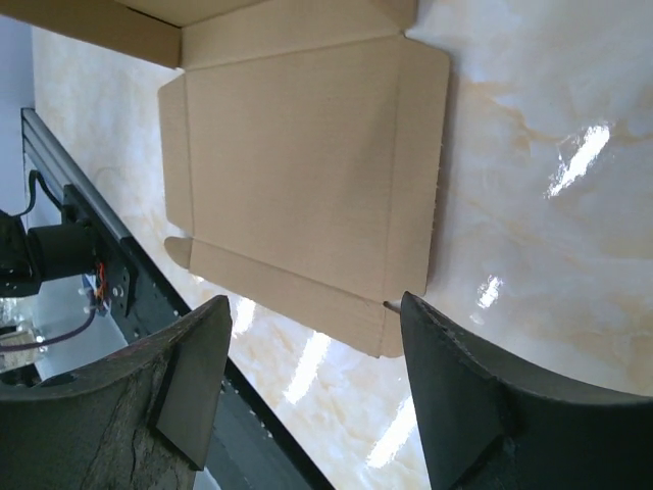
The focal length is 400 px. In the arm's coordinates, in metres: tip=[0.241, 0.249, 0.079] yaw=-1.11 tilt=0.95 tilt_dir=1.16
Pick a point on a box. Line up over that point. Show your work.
Box: pixel (302, 116)
Going straight down, the gripper lands at: (409, 269)
Offset right in the image ≈ -0.075 m
Offset up in the image ≈ 0.078 m
Image right, in the arm's axes = (cos(yaw), sin(yaw)) = (cos(-1.11), sin(-1.11)) = (0.445, -0.896)
Image up, in the arm's axes = (-sin(yaw), cos(yaw)) = (0.896, 0.445)
Move = offset right * image right + offset up * image up = -0.075 * (0.445, -0.896) + 0.078 * (0.896, 0.445) = (0.037, 0.102) m
New position = tip + move = (0.241, 0.249) + (0.037, 0.102) = (0.278, 0.351) m
Distance to move = sqrt(0.037^2 + 0.102^2) = 0.109 m
Lined up before moving (within 0.02 m)? 0.109 >= 0.02, so no
